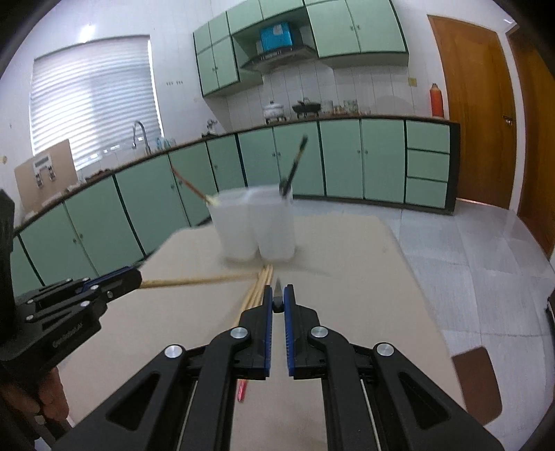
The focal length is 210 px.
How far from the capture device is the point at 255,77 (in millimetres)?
2027

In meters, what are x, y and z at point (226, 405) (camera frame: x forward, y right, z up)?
(0.047, -0.015, -0.050)

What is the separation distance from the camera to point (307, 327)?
0.288 ft

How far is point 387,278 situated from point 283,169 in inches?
75.18

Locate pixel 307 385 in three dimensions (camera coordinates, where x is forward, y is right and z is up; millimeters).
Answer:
(183, 31, -157)

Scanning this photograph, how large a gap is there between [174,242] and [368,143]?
1590 mm

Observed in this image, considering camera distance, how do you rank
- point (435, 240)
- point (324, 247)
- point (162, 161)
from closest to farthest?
point (324, 247), point (435, 240), point (162, 161)

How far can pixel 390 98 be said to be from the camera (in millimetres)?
1573

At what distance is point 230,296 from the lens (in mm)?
328

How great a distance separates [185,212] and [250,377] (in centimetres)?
185.8

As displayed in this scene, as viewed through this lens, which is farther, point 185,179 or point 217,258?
point 185,179

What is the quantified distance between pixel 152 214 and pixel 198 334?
1526 millimetres

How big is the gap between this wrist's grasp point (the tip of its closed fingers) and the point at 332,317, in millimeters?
166

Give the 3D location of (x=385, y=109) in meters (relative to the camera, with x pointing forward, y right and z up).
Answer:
(1.668, 1.086, 1.272)

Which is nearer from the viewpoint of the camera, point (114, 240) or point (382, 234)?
point (382, 234)

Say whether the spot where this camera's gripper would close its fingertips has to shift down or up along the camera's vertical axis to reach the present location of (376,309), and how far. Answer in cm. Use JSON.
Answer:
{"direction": "down", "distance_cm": 6.3}

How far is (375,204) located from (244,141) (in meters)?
1.480

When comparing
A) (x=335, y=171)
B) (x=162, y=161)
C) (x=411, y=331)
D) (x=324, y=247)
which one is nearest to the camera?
(x=411, y=331)

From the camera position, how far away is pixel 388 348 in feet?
0.225

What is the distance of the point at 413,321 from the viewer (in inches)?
8.63

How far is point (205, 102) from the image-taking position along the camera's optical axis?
7.391 feet

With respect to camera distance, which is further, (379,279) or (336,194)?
(336,194)

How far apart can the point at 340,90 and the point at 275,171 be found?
1166 millimetres

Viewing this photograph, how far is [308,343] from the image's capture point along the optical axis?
0.257 ft

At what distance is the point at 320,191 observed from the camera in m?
1.971

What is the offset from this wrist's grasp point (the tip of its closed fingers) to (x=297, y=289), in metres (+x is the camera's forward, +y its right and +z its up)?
(0.191, 0.030, -0.046)

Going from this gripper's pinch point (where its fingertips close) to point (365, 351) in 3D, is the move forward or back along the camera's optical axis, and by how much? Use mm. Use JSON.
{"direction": "back", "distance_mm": 56}
